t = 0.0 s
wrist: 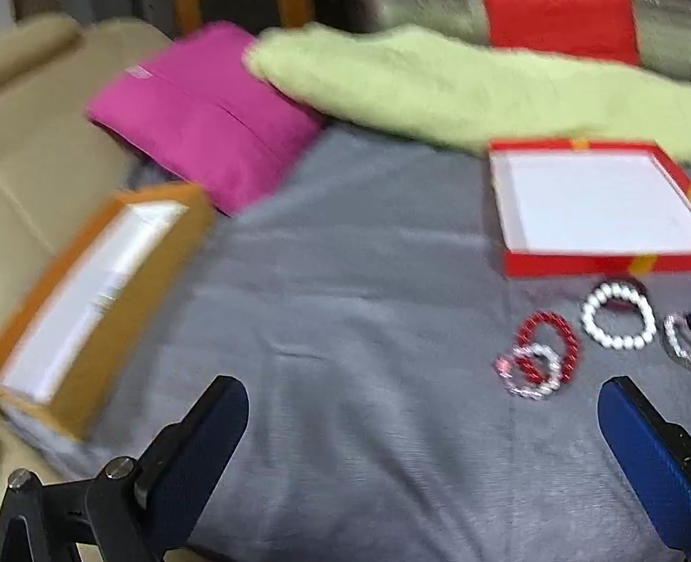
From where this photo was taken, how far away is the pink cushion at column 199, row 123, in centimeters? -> 56.9 cm
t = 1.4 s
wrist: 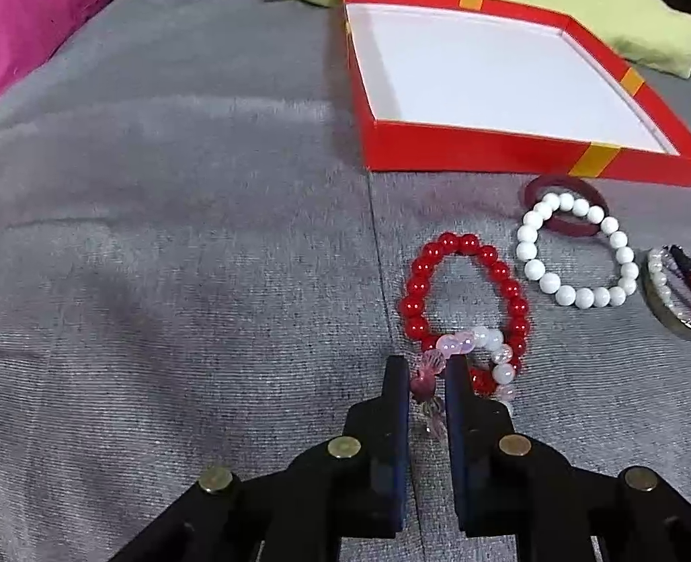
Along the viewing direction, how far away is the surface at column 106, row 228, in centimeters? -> 18.4 cm
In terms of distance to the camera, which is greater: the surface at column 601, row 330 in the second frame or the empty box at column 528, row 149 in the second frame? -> the empty box at column 528, row 149 in the second frame
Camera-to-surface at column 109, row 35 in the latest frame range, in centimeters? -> 31.7 cm
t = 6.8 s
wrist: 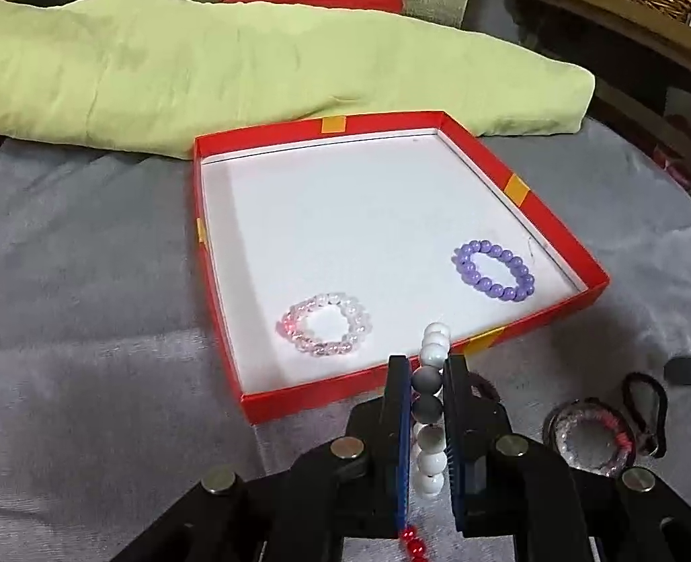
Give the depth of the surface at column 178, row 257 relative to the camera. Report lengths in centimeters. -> 29.0 cm
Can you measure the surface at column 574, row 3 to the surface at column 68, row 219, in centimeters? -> 91.1 cm
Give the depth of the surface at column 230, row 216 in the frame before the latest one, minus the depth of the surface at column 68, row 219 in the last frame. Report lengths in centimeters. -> -10.9 cm
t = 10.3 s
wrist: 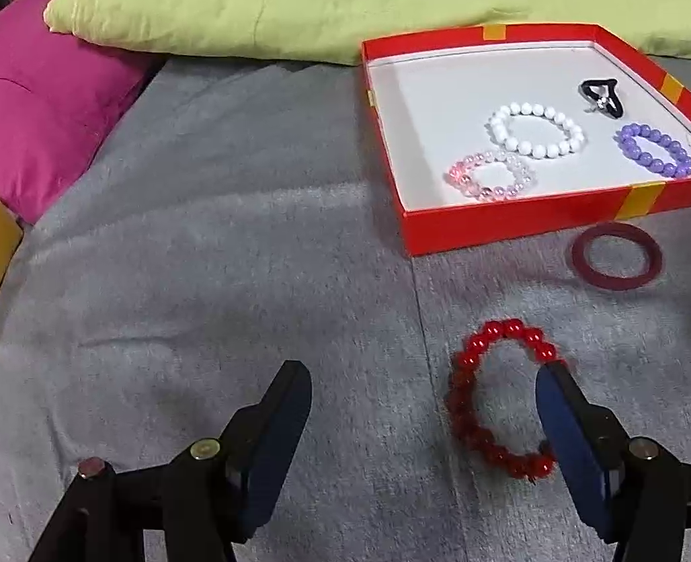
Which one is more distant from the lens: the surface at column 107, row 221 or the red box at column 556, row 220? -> the surface at column 107, row 221
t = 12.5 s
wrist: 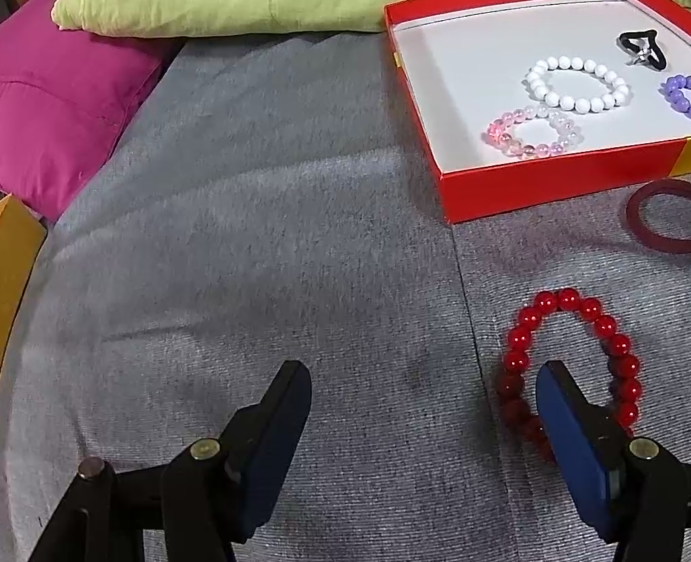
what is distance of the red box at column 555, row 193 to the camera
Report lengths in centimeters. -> 17.4 cm
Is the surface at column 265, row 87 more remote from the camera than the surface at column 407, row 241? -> yes
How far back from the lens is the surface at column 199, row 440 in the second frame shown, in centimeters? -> 13.8 cm
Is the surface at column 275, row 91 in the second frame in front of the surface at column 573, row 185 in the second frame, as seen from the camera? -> no
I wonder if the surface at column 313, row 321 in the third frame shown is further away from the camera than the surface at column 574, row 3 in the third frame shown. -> no
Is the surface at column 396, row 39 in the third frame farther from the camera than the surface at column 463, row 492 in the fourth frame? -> yes
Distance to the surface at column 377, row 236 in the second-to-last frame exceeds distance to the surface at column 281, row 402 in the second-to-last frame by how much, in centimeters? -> 13.2 cm
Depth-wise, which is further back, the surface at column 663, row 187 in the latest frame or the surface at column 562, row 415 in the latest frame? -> the surface at column 663, row 187 in the latest frame
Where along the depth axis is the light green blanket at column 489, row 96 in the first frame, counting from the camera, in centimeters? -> 54.9 cm
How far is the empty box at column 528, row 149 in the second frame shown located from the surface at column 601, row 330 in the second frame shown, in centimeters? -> 11.2 cm
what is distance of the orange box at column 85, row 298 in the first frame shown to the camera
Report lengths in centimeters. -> 46.5 cm
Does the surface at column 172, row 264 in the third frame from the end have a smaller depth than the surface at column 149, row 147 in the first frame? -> yes
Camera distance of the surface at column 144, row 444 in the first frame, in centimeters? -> 32.4 cm
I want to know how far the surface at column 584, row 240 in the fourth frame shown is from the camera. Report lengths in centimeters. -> 19.5 cm
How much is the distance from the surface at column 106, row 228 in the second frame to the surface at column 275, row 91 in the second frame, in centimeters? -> 14.8 cm
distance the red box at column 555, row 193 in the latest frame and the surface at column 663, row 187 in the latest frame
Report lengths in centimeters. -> 6.0 cm
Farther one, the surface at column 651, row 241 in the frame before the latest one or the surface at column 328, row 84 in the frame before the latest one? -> the surface at column 328, row 84 in the frame before the latest one
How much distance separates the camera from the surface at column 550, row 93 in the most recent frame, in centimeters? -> 20.8 cm
